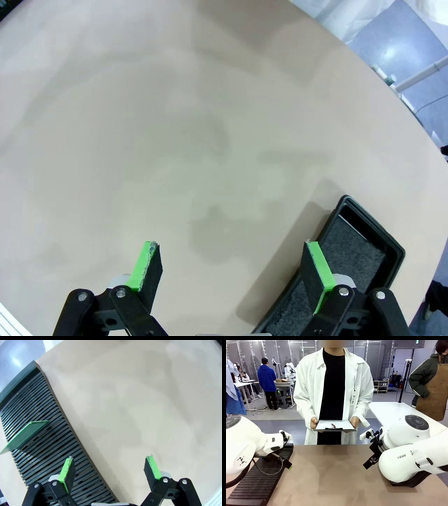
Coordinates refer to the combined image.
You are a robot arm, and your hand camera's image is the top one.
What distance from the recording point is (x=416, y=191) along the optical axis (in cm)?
30.9

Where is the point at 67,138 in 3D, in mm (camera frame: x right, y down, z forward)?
(-177, -38, 242)

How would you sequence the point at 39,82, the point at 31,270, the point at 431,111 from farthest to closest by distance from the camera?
the point at 431,111, the point at 39,82, the point at 31,270

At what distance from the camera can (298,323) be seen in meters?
0.246

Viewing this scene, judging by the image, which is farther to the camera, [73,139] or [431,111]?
[431,111]

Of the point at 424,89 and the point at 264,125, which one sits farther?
the point at 424,89

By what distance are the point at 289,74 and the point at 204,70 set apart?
4.25 inches

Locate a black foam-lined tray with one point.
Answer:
(353, 269)

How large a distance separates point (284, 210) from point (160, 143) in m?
0.154

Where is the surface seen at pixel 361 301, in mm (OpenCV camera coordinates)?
(67, 63, 99)

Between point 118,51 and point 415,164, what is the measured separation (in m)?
0.454

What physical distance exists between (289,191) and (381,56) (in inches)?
64.92

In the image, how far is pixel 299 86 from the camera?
297 millimetres

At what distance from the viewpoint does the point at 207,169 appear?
0.263 meters

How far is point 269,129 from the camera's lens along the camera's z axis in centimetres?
28.1

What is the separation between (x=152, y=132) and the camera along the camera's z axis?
0.259m

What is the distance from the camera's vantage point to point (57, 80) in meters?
0.248

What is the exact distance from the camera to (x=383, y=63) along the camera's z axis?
4.336 ft
